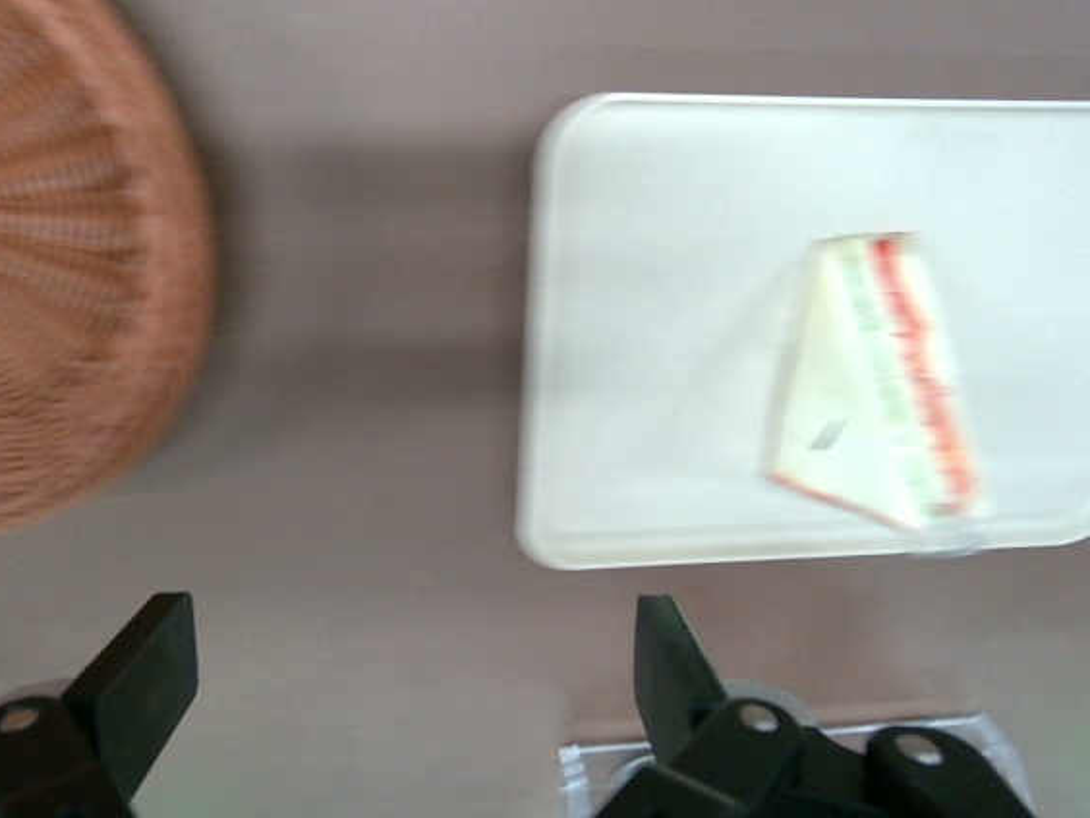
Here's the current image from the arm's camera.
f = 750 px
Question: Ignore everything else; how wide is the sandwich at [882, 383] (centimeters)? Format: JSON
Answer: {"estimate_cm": 9.5}

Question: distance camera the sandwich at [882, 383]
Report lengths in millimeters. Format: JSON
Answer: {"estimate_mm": 349}

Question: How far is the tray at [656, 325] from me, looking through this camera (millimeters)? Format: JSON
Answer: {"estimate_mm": 394}

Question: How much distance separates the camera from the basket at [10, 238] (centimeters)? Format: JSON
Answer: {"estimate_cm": 33.3}

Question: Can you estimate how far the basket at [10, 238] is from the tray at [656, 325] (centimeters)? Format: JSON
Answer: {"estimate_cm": 31.1}

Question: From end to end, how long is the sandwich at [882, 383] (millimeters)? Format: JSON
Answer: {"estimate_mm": 142}

